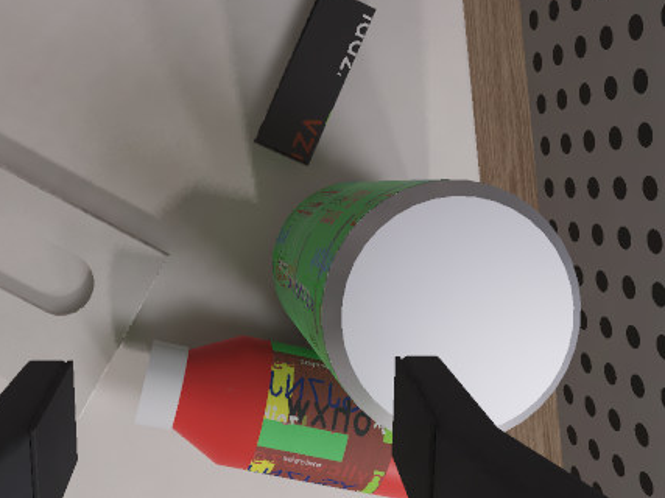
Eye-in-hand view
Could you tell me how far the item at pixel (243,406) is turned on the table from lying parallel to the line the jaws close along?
13 deg.
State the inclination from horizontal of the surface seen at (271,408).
14 deg.
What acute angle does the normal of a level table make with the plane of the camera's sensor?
78 deg.
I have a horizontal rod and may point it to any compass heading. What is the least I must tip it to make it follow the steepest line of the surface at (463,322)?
0 deg.
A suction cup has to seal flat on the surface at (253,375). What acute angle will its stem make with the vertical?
37 deg.
